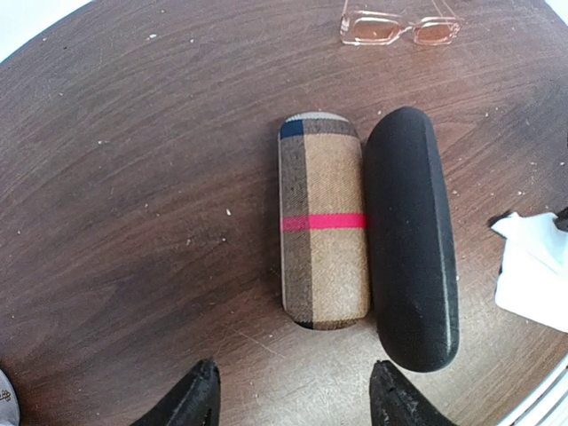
- Find a black case and give the pixel.
- [413, 240]
- Give a pixel on the sunglasses, and its distance along the optical axis in centimeters.
- [377, 29], 25.3 centimetres
